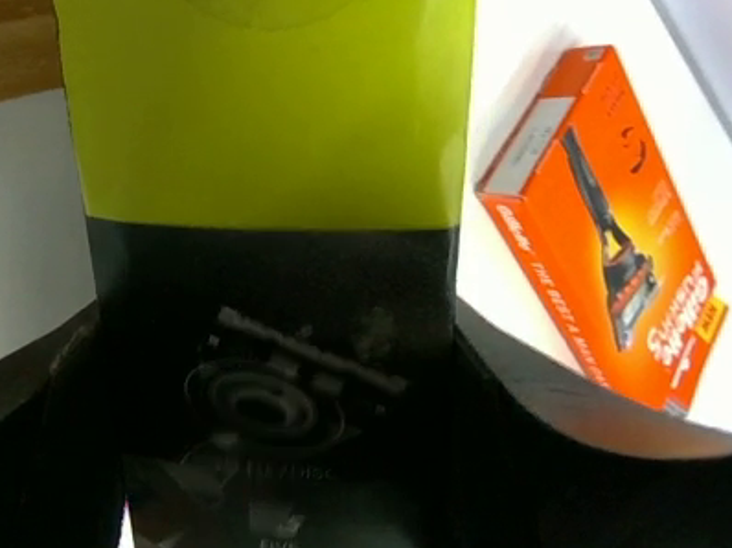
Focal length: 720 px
Relative to my fingers, the orange pack is on my right.
Moving straight along its axis, the tool tip reaches the level of the orange pack after 12.2 centimetres.
